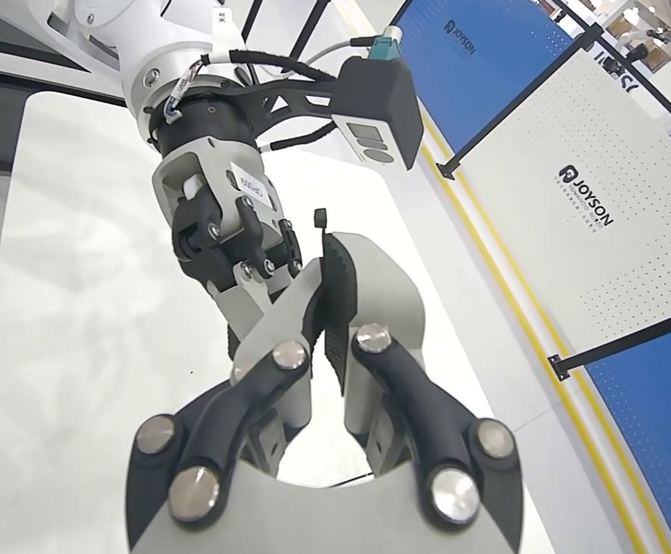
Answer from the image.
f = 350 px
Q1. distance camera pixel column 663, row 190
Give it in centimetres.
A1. The camera is 117.0 centimetres from pixel column 663, row 190.

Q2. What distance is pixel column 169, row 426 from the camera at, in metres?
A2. It's about 0.074 metres away.

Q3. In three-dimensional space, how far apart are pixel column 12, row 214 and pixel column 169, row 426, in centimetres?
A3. Somewhere around 34.8 centimetres.

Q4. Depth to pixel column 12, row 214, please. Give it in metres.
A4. It's about 0.302 metres away.

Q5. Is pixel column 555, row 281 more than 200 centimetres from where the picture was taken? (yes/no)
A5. No.

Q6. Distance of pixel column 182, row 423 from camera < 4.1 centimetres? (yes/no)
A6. No.

